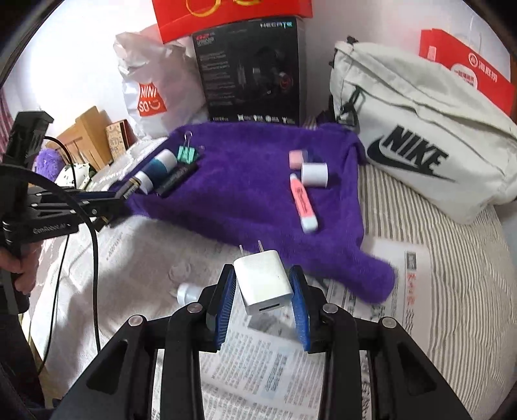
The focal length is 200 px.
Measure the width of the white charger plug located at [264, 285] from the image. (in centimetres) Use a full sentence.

The true width of the white charger plug located at [264, 285] is 2.6 centimetres.

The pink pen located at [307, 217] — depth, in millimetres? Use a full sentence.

The pink pen located at [307, 217] lies at roughly 202 millimetres from the camera.

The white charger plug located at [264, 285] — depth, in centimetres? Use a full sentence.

The white charger plug located at [264, 285] is at a depth of 10.0 centimetres.

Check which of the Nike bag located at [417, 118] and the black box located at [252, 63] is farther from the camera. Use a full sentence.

Out of the Nike bag located at [417, 118] and the black box located at [252, 63], the one further from the camera is the black box.

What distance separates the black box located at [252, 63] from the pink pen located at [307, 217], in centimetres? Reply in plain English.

Straight-line distance, the black box located at [252, 63] to the pink pen located at [307, 217]: 30.6 centimetres.

